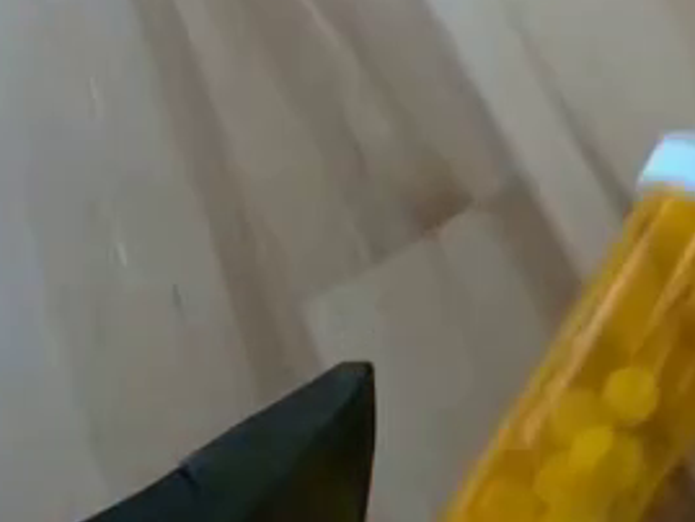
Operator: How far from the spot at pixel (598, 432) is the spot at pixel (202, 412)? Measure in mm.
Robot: About 73 millimetres, straight-line.
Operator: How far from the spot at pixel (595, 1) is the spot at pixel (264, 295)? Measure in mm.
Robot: About 77 millimetres, straight-line.
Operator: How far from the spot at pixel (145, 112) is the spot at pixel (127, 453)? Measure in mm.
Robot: About 65 millimetres, straight-line.
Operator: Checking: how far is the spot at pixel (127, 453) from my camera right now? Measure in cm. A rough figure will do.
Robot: The depth is 15 centimetres.
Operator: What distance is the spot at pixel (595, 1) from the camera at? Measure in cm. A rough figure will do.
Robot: 14 centimetres or so.
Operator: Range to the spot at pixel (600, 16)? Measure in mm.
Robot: That's 138 millimetres.
